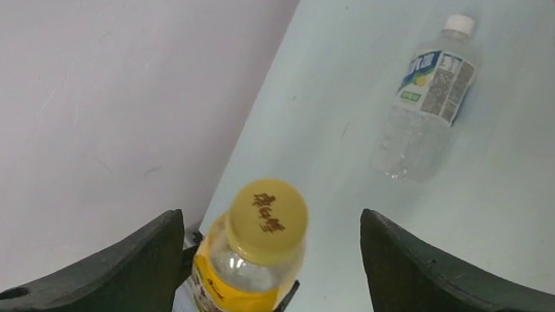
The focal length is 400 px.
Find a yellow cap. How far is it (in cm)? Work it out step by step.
Pixel: (268, 215)
Edge pixels: (254, 262), (281, 181)
Size in the image = sqrt((281 - 254)**2 + (262 - 181)**2) = 85 px
Physical size ~ 3.2 cm
Distance from the camera = focal length * physical size / size in the image = 400 * 3.2 / 85 = 15.1 cm
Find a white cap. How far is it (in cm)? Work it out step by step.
Pixel: (458, 23)
Edge pixels: (447, 20), (473, 27)
Size in the image = sqrt((473 - 447)**2 + (27 - 20)**2) = 27 px
Physical size ~ 2.9 cm
Distance from the camera = focal length * physical size / size in the image = 400 * 2.9 / 27 = 43.0 cm
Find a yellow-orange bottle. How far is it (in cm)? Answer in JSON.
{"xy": [250, 254], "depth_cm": 14.8}
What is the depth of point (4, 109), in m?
0.61
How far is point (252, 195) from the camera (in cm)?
15.3
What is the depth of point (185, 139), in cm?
80.0
